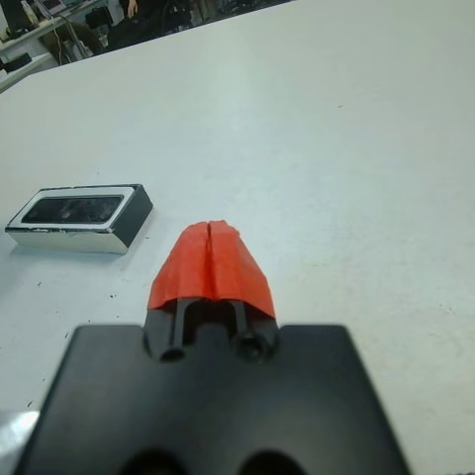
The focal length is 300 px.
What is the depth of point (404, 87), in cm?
24.5
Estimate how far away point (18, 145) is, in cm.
41.0
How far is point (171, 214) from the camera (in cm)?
21.7
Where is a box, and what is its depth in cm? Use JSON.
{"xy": [80, 218], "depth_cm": 20.4}
